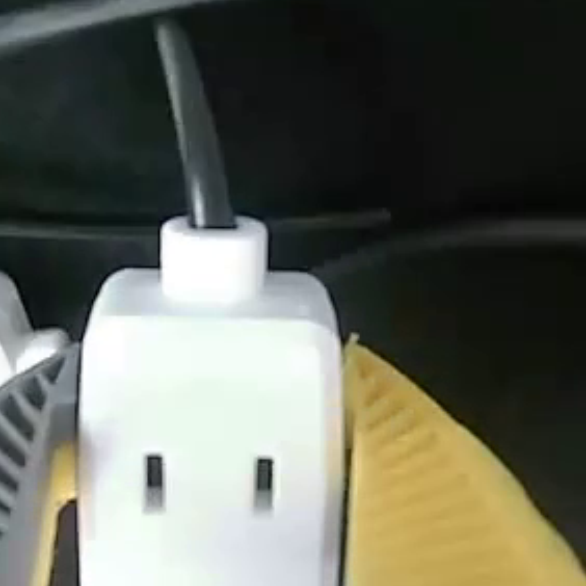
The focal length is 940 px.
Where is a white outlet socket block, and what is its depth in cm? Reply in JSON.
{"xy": [212, 402], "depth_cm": 11.3}
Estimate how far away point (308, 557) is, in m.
0.114
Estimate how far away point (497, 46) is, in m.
0.135
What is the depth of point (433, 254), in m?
0.155
